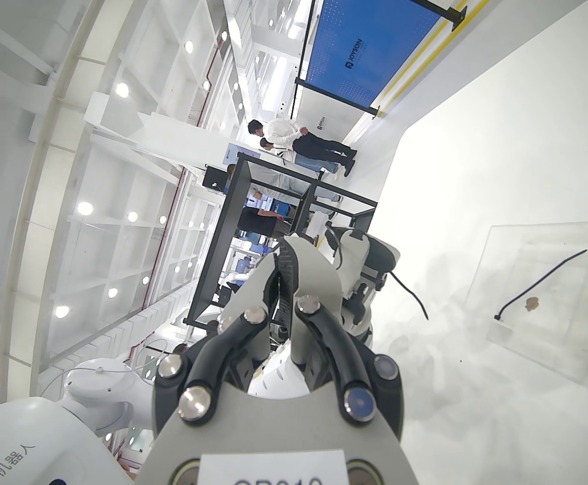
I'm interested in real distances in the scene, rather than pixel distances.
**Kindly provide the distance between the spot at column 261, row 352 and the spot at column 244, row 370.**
9 millimeters

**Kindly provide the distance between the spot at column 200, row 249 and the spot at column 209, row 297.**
4973 millimeters

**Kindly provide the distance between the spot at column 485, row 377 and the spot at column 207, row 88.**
5378 millimeters

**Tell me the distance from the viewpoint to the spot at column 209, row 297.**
1002 millimeters

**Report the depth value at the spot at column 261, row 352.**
81 millimeters

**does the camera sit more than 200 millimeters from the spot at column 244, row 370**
no

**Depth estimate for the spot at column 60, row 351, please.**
2873 millimeters

